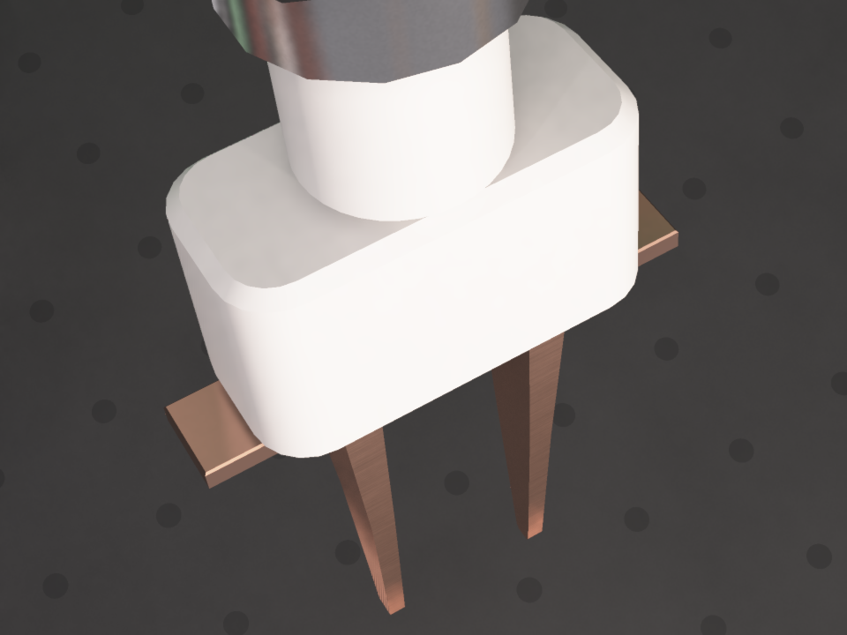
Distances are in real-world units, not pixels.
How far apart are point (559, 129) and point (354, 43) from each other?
0.074 m

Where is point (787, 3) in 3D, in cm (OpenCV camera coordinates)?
(15.0, -12.9, 75.4)

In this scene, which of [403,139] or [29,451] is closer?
[403,139]

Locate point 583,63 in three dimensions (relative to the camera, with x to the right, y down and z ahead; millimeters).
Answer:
(34, -53, 385)

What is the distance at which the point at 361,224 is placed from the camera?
0.362 metres

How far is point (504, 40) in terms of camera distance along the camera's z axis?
13.56 inches

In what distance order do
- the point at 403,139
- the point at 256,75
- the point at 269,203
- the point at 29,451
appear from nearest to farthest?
the point at 403,139 → the point at 269,203 → the point at 29,451 → the point at 256,75

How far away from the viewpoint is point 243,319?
1.178 feet

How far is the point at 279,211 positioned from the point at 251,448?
6.2cm

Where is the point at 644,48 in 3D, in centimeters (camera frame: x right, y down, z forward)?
(9.0, -11.0, 74.7)

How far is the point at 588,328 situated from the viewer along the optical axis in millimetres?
707

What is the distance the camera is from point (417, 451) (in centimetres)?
69.1

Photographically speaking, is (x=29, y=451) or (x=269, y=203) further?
(x=29, y=451)

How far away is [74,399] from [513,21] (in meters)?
0.411

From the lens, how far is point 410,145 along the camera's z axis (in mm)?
342

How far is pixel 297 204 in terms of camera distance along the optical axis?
367mm

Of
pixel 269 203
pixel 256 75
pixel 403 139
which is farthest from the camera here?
pixel 256 75

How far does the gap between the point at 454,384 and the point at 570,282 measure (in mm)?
34

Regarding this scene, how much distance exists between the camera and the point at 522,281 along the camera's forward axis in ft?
1.273

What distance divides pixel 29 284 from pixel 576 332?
213mm

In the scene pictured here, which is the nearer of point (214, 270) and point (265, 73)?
point (214, 270)

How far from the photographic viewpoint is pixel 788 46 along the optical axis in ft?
2.451
